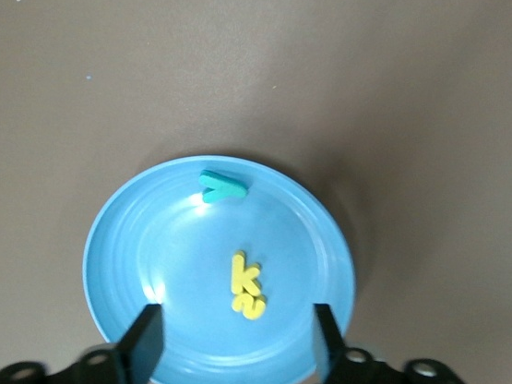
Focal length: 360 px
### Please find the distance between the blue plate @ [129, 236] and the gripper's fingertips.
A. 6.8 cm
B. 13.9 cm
B. 13.9 cm

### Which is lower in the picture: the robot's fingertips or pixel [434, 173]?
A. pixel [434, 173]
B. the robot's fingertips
B. the robot's fingertips

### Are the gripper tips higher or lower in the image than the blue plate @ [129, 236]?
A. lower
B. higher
A. lower

